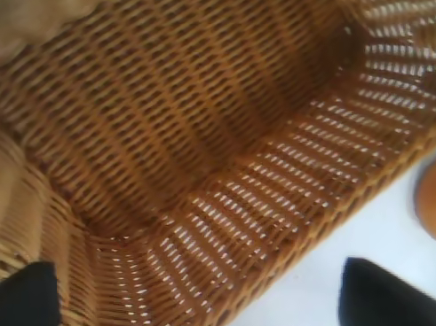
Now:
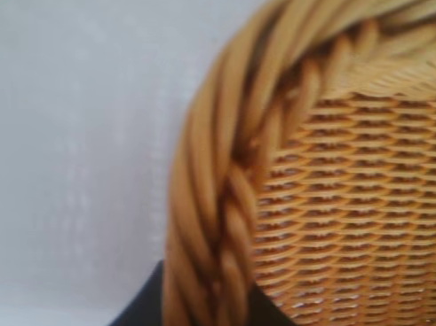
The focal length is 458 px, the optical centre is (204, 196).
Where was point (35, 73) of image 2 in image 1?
out of view
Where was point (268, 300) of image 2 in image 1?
on the gripper
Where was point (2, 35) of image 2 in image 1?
out of view
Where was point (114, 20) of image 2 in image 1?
out of view
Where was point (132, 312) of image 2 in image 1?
on the gripper
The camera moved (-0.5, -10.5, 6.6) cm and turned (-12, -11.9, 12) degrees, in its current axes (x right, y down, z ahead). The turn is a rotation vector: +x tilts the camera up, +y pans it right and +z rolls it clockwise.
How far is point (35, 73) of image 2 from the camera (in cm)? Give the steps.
In image 1: out of view, so can't triangulate
Estimated depth ≈ 16.2 cm
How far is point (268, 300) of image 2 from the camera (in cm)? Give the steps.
In image 1: it moves with the camera, so can't triangulate
Estimated depth ≈ 9.5 cm
